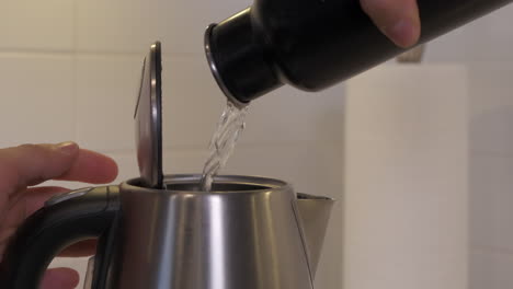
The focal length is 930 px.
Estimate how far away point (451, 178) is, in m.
0.92
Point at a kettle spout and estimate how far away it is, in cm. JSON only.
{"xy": [314, 224], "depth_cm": 70.8}
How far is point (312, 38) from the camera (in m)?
0.62
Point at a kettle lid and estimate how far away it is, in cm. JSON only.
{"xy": [150, 119], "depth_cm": 62.4}
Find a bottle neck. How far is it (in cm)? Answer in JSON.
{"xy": [240, 59], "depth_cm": 64.3}
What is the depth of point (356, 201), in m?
0.95
